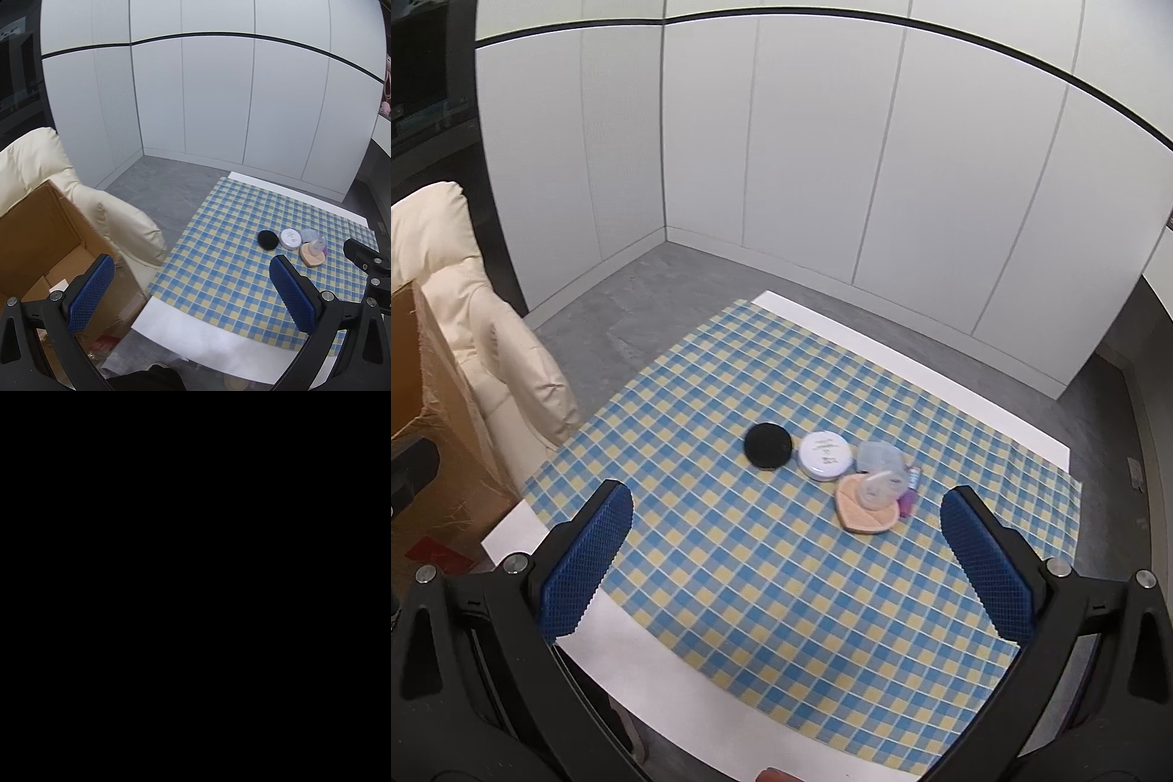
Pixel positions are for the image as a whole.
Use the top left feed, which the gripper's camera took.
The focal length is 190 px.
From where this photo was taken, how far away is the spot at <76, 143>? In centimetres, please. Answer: 92.6
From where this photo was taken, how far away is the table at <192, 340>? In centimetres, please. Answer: 24.4
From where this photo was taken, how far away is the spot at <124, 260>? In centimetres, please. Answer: 20.0
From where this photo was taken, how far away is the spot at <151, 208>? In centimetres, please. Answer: 114.1
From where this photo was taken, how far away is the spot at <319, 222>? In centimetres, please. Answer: 44.3
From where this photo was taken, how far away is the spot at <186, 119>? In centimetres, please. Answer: 129.9
